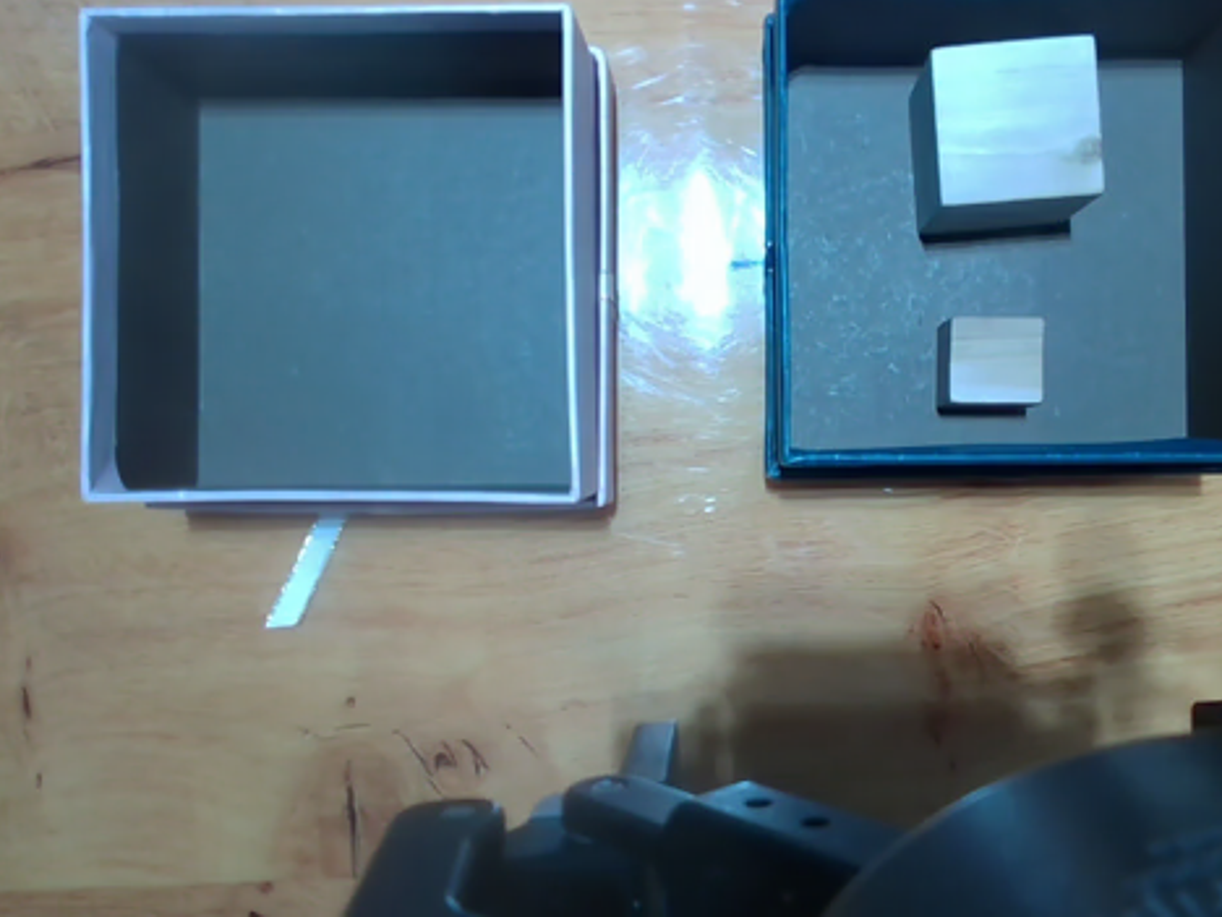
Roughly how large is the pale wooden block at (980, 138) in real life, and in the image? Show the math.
Real size ≈ 6.0 cm
Edges: (912, 144), (1099, 129)
Size in the image = sqrt((1099 - 912)^2 + (144 - 129)^2) = 188 px
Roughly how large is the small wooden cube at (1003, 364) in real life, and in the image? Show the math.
Real size ≈ 3.3 cm
Edges: (938, 364), (1040, 364)
Size in the image = 1040 - 938 = 102 px
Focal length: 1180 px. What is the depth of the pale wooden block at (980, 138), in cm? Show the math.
Depth = focal length * real size / size in the image = 1180 * 6.0 / 188 = 37.7 cm
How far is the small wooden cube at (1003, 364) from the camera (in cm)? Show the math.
Depth = focal length * real size / size in the image = 1180 * 3.3 / 102 = 38.2 cm
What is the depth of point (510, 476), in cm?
42.0
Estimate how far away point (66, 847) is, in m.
0.428
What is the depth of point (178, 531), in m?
0.426
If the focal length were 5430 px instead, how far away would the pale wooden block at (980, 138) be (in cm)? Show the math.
Depth = focal length * real size / size in the image = 5430 * 6.0 / 188 = 173.3 cm
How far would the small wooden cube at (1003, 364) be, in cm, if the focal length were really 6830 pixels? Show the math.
Depth = focal length * real size / size in the image = 6830 * 3.3 / 102 = 221.0 cm
